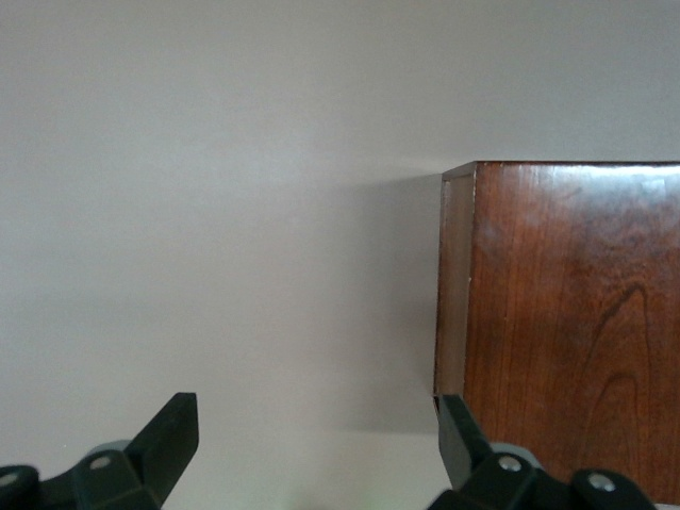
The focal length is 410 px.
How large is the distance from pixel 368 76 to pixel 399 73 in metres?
0.04

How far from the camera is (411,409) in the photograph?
64.2 centimetres

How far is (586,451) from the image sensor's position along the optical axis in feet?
1.35

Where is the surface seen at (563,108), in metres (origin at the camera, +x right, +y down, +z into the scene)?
(0.309, -0.203, 0.565)

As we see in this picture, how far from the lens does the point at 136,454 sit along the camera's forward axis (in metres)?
0.12

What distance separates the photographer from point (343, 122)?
0.60 m

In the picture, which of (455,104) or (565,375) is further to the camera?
(455,104)

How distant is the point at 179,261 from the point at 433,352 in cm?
41.9

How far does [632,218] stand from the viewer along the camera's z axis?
1.243 ft

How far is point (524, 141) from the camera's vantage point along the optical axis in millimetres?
576

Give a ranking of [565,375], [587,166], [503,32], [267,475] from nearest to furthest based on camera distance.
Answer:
[587,166]
[565,375]
[503,32]
[267,475]

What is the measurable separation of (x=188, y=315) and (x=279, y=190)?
248mm

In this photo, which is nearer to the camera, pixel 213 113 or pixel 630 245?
pixel 630 245

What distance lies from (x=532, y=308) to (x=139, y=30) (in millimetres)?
648

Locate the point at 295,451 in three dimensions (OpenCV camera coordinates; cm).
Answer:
(-7.3, 32.3, 67.1)

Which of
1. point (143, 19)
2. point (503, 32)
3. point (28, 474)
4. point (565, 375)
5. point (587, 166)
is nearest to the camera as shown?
point (28, 474)

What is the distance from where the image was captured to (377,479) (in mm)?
663

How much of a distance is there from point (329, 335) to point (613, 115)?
1.675ft

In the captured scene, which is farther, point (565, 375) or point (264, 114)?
point (264, 114)

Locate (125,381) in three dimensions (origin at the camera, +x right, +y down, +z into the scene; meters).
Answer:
(-0.358, 0.211, 0.683)

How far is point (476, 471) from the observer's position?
107 millimetres

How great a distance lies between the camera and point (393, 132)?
1.938 ft

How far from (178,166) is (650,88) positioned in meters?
0.68
